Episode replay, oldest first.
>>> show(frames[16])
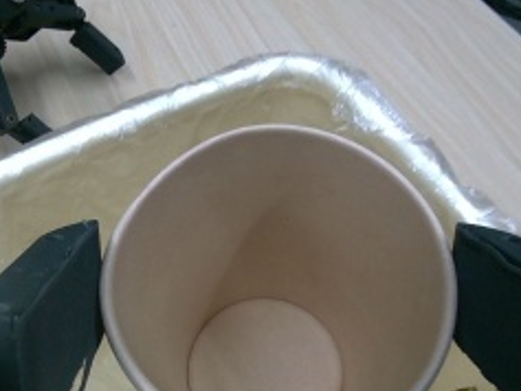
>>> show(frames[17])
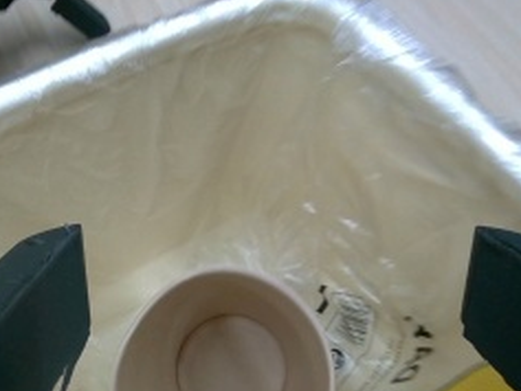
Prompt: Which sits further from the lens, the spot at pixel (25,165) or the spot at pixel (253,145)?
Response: The spot at pixel (253,145).

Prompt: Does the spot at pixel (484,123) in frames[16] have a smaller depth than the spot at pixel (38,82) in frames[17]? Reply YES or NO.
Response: NO.

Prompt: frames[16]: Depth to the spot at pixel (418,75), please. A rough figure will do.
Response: 17 inches.

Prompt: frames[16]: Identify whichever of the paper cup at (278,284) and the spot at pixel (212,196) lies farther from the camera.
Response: The paper cup at (278,284).

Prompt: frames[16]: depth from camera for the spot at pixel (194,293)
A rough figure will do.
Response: 6 inches.

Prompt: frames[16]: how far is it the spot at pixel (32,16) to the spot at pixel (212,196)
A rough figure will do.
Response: 11 inches.

